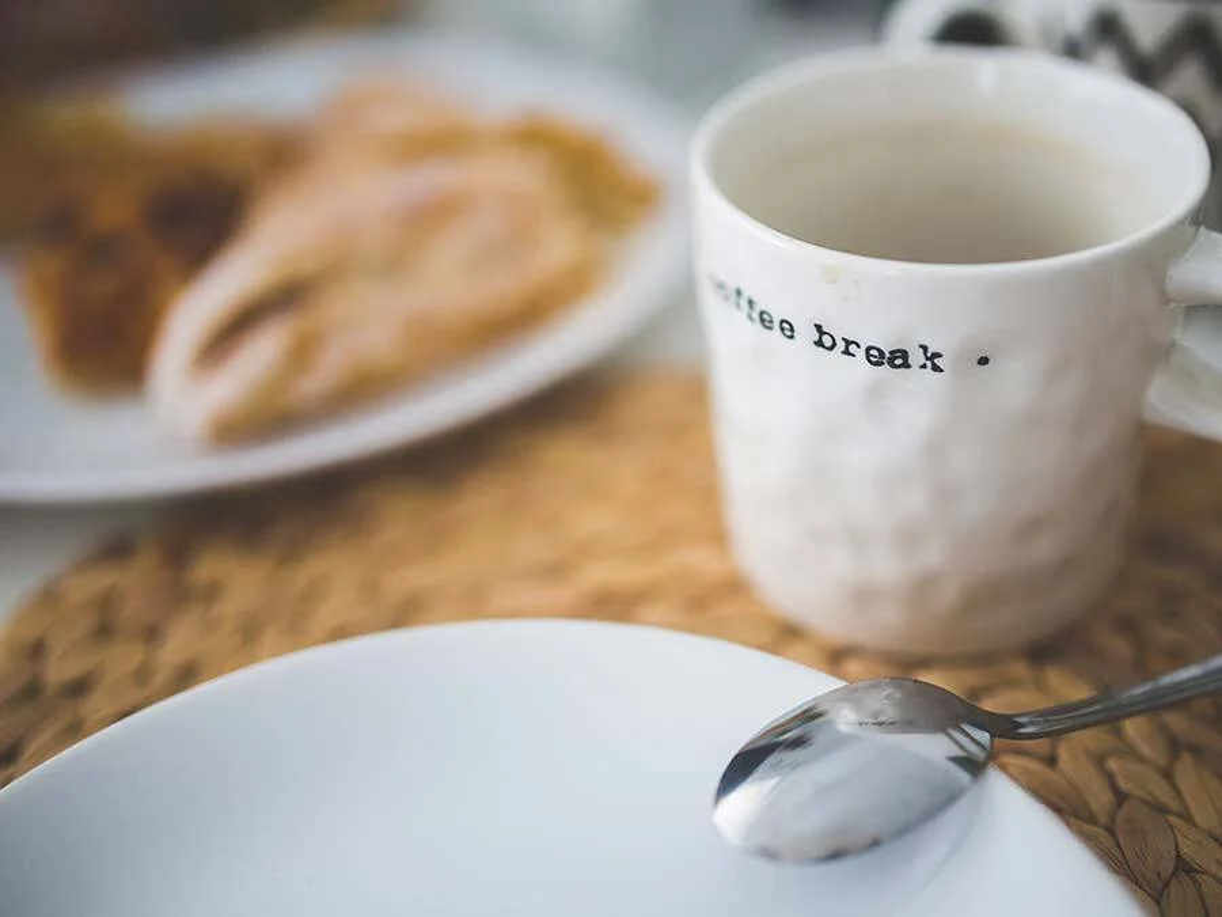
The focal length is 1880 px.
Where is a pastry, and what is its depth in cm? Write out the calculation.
Location: (367, 285)
Edges: (147, 383), (566, 196)
Size in the image = sqrt((566 - 147)^2 + (383 - 196)^2) = 459 px
Actual size ≈ 10.2 cm
Depth = focal length * actual size / size in the image = 1880 * 10.2 / 459 = 41.8 cm
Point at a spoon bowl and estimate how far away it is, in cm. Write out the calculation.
Location: (850, 769)
Edges: (714, 821), (983, 728)
Size in the image = sqrt((983 - 714)^2 + (821 - 728)^2) = 285 px
Actual size ≈ 4.3 cm
Depth = focal length * actual size / size in the image = 1880 * 4.3 / 285 = 28.4 cm
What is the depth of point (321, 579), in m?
0.37
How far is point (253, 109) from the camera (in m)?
0.52
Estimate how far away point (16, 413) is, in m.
0.41
